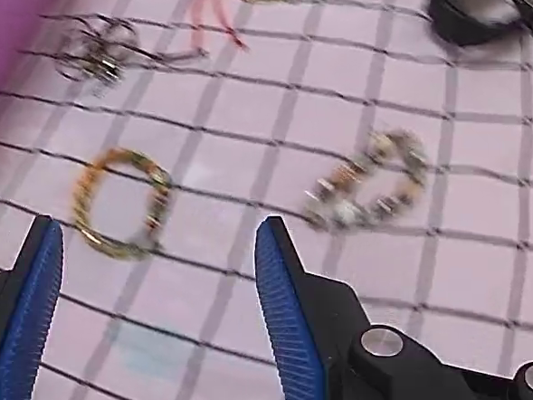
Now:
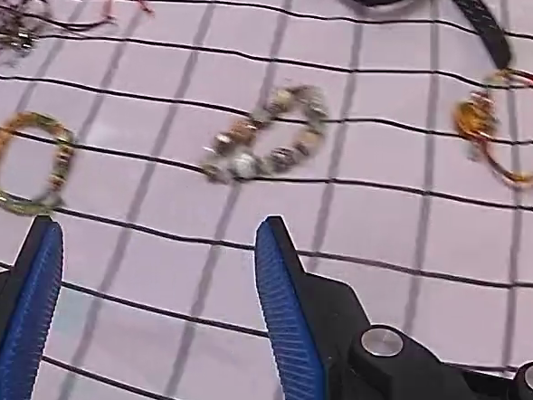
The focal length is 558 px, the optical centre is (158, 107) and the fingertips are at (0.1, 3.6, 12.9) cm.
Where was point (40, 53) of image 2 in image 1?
[127, 84]
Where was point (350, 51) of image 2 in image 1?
[446, 95]
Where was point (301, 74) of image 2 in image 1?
[400, 119]
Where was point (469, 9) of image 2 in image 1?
out of view
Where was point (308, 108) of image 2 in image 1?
[407, 154]
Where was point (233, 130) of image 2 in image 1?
[334, 176]
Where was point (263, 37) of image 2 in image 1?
[360, 77]
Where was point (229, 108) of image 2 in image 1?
[330, 152]
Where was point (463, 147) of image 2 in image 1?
out of view
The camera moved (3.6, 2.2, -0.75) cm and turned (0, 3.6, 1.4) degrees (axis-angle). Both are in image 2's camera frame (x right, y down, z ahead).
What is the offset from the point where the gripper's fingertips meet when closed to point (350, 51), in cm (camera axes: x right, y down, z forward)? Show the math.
Match in image 1: (446, 95)
Lens distortion: too large to triangulate
Estimated depth ≈ 30.9 cm
Right of the camera ≈ 11.1 cm
Down from the camera ≈ -3.3 cm
Offset = (right, down, depth) - fingertips = (11.1, -3.3, 30.9) - (0.1, 3.6, 12.9) = (11.0, -6.9, 18.0) cm
Between the fingers? no
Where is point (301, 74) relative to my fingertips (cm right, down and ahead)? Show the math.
Match in image 1: (400, 119)
Lens distortion: too large to triangulate
Estimated depth ≈ 30.9 cm
Right of the camera ≈ 8.1 cm
Down from the camera ≈ -1.9 cm
Offset = (right, down, depth) - fingertips = (8.1, -1.9, 30.9) - (0.1, 3.6, 12.9) = (8.0, -5.5, 18.0) cm
Between the fingers? no
